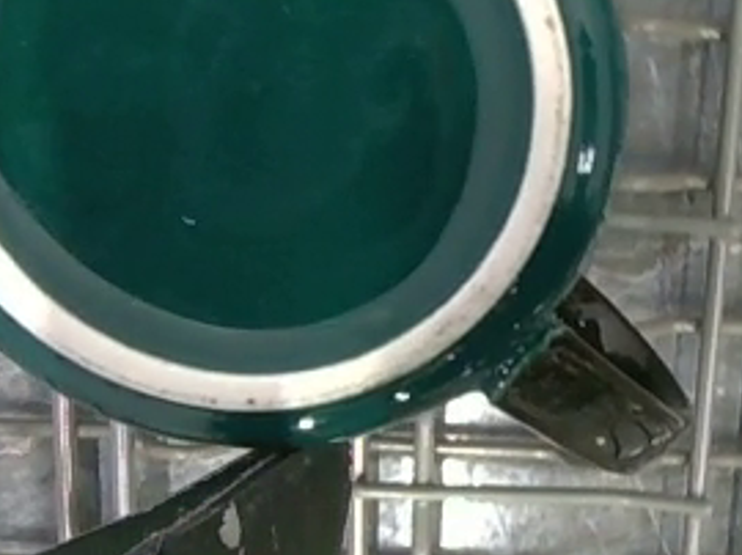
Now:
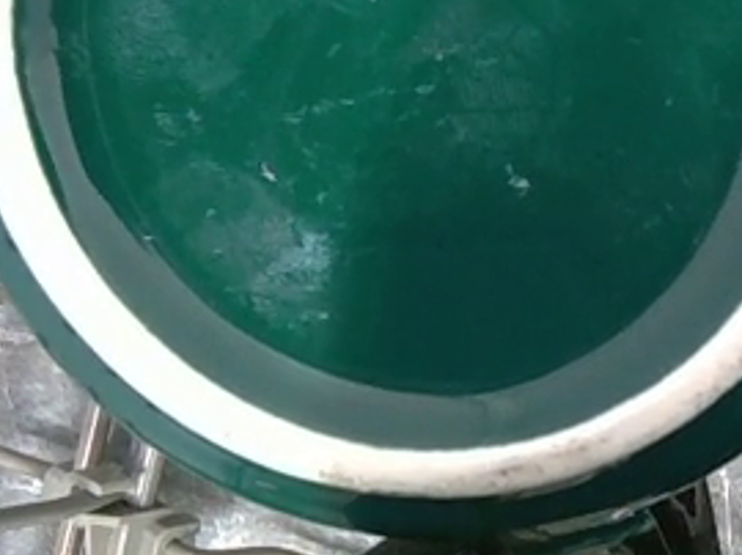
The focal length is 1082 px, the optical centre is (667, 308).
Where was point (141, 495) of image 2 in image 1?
out of view
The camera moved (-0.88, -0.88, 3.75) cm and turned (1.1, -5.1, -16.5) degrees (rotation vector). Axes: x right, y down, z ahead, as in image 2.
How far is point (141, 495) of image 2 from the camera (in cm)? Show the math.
Match in image 1: out of view, so can't triangulate
Depth by eye ≈ 19.1 cm
